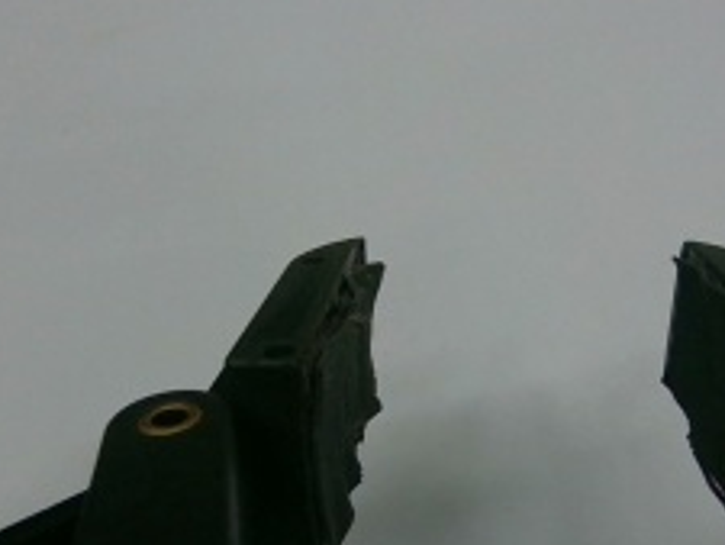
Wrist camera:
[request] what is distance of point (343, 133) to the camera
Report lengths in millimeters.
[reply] ~237 mm
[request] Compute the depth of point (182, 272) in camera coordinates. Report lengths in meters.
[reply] ~0.202 m
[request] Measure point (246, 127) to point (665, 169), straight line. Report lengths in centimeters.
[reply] ~14.0 cm
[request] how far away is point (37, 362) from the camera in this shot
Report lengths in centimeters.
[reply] ~18.6 cm
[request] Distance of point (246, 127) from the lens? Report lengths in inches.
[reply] ~9.5 in
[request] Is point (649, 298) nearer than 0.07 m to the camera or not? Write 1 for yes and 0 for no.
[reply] 0
